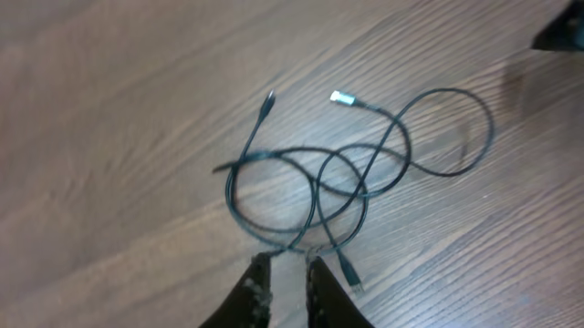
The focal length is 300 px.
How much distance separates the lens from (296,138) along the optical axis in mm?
387

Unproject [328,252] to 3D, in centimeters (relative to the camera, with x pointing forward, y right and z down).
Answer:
(36.4, 4.4, 10.8)

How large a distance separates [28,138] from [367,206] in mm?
493

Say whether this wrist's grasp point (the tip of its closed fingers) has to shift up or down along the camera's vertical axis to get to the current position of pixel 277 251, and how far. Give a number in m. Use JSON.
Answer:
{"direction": "down", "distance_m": 0.075}

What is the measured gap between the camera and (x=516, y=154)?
1.166 feet

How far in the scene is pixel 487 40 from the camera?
0.378m

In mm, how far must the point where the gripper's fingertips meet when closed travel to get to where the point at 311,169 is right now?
287

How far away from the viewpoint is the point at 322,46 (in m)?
0.401

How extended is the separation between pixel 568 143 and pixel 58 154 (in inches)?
26.41

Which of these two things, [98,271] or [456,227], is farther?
[98,271]

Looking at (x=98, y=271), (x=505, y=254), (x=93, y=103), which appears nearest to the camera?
(x=505, y=254)

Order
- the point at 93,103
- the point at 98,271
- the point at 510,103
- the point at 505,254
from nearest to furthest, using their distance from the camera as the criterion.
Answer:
the point at 505,254 < the point at 510,103 < the point at 98,271 < the point at 93,103

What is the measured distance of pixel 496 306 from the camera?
33.6cm

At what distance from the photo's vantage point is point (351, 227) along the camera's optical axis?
0.365 metres

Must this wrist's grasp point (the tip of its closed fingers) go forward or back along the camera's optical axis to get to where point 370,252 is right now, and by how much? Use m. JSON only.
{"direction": "forward", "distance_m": 0.263}

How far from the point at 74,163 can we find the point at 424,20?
0.522 meters

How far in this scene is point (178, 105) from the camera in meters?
0.412

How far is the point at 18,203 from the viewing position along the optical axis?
41.8 centimetres

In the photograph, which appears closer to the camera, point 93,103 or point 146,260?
point 146,260

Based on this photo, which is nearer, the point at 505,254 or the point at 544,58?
the point at 505,254

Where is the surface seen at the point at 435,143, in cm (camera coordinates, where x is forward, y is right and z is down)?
(36.7, 17.7, -2.6)

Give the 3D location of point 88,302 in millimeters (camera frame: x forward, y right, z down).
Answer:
(388, -270, 182)

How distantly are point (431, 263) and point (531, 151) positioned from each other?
182mm

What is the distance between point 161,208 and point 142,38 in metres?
0.252

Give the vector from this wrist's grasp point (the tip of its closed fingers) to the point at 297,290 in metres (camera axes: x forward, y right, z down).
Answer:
(0.267, 0.005, 0.120)

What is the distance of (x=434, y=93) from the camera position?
14.79 inches

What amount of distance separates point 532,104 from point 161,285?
1.703ft
